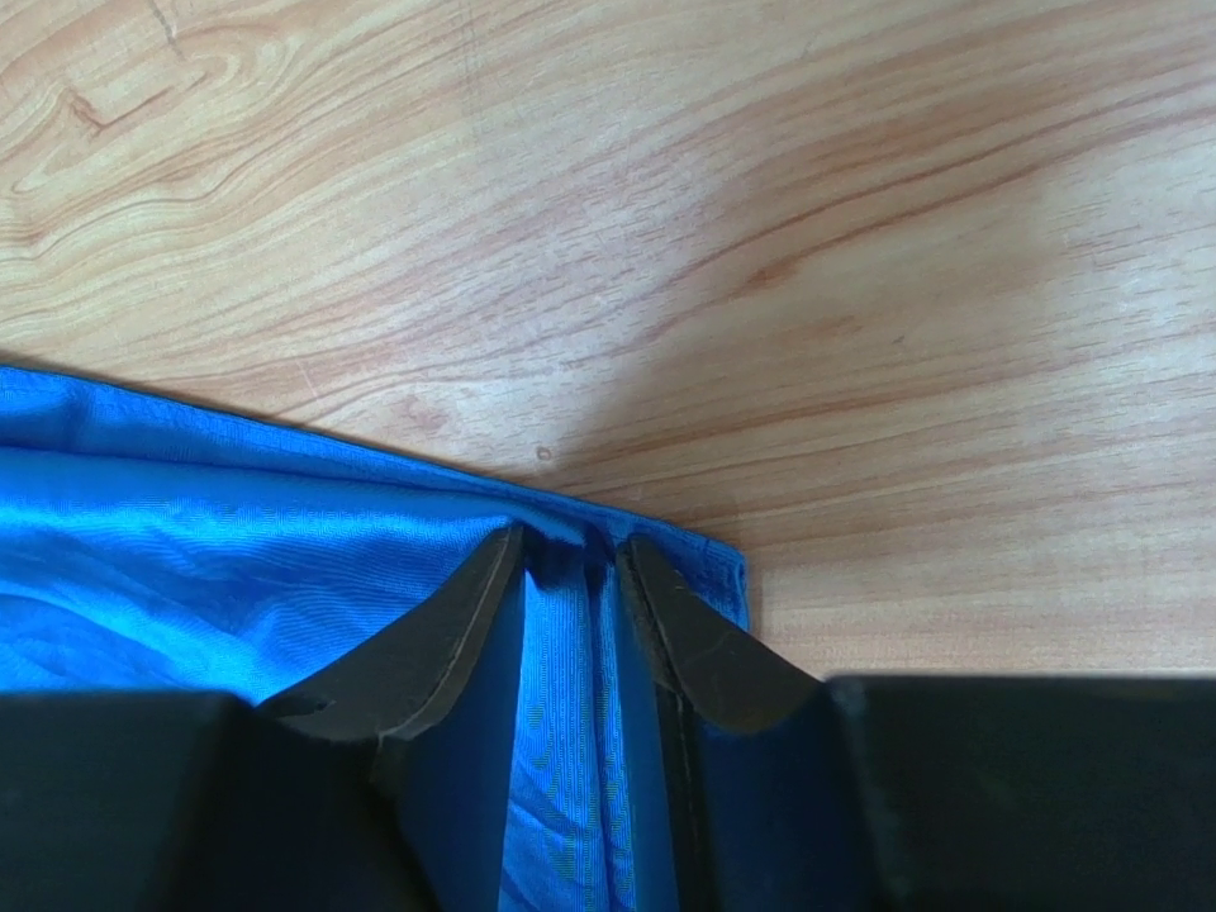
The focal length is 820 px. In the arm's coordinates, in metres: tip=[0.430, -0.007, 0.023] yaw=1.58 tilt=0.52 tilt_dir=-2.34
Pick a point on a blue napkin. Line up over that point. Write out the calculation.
Blue napkin: pixel (150, 542)
Spot straight below the gripper: (570, 541)
Error right in the image ≈ -0.107 m
Error up in the image ≈ -0.025 m
Image right, in the arm's axes = (cos(yaw), sin(yaw)) = (cos(1.58), sin(1.58)) = (-0.009, 1.000)
Image up, in the arm's axes = (-sin(yaw), cos(yaw)) = (-1.000, -0.009)
Move = error right · image right + error up · image up = -0.107 · (-0.009, 1.000) + (-0.025) · (-1.000, -0.009) = (0.026, -0.107) m
Goal = tip + move = (0.430, -0.007) + (0.026, -0.107) = (0.456, -0.114) m
Length of the move = √(0.026² + (-0.107)²) = 0.110 m
Lined up before moving (within 0.02 m)? 0.110 ≥ 0.02, so no
